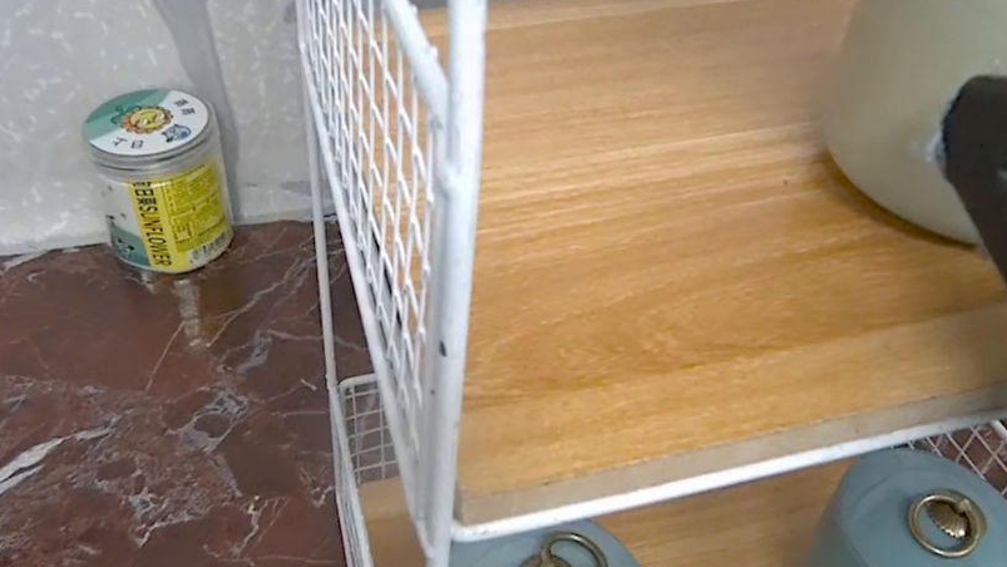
Query: For my lab report, what is the width of the tin can @ column 153, row 128, in cm? Number only.
Result: 7.4
